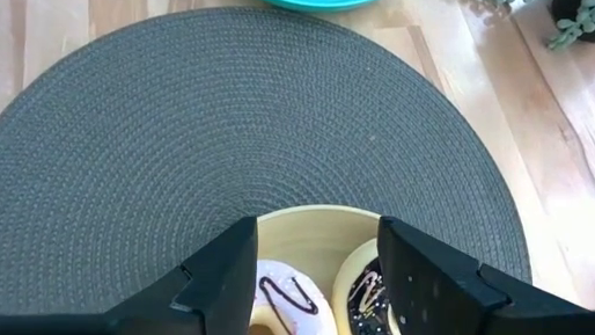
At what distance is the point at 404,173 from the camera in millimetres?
268

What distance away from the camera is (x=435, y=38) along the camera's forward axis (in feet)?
1.046

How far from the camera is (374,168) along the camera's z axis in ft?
0.873

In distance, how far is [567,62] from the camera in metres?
0.332

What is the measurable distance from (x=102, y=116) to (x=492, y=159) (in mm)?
281

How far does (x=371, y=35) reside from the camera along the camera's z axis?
30.9 centimetres

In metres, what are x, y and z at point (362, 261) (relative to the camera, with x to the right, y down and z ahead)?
(0.035, 0.051, 0.203)

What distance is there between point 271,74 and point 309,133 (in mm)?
55

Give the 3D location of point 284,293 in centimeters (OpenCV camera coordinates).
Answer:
(-0.7, 6.5, 19.4)

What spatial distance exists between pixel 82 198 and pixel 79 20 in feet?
0.455

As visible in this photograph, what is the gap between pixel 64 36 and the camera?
0.876 feet

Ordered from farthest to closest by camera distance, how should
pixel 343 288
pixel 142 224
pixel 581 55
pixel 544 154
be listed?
pixel 581 55 → pixel 544 154 → pixel 142 224 → pixel 343 288

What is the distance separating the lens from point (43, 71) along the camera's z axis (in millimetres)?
255

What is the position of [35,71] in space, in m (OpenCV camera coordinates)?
(-0.181, -0.066, 0.254)

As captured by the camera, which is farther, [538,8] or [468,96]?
[538,8]

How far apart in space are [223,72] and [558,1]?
0.299 meters

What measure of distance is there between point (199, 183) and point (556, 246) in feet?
0.828

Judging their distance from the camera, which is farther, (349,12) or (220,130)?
(349,12)

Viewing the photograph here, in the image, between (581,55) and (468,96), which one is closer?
(468,96)

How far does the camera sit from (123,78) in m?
0.261

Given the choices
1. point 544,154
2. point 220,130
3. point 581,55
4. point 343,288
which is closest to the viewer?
point 343,288

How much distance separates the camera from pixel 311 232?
227 millimetres

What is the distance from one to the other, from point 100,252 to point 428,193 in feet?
0.712
